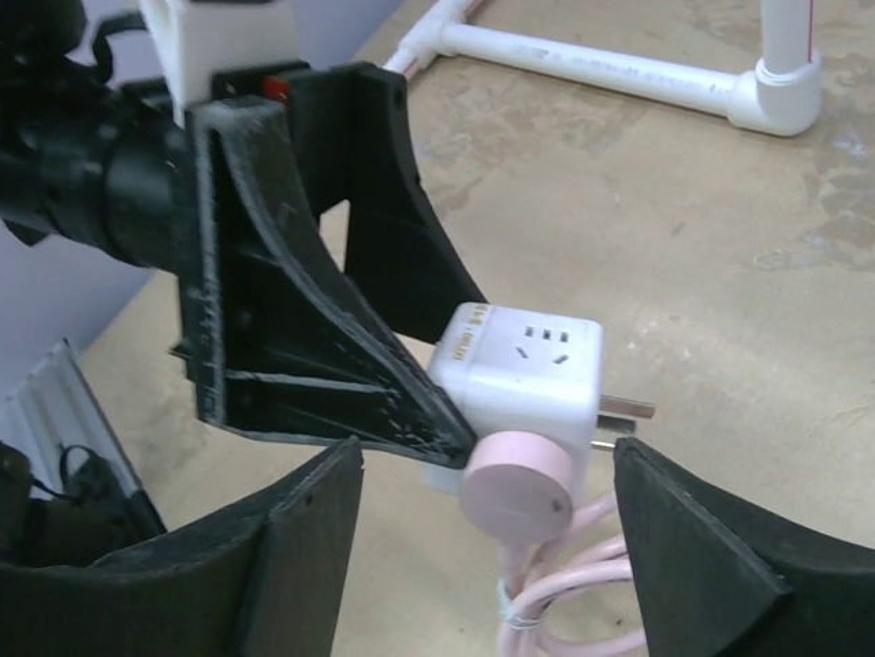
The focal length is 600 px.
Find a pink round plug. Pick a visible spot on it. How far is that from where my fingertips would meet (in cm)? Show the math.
Where the fingertips would meet: at (488, 442), depth ~ 14.8 cm
Pink round plug: at (520, 471), depth ~ 17.8 cm
Ahead = object depth - fingertip depth = 17.8 - 14.8 = 3.0 cm
Right of the fingertips ~ 0.9 cm
Down from the fingertips ~ 1.4 cm
Total distance = sqrt(ahead**2 + right**2 + down**2) = sqrt(3.0**2 + 0.9**2 + 1.4**2) = 3.4 cm
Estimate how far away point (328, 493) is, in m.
0.12
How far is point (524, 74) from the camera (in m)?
0.51
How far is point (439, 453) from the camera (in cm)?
19.0
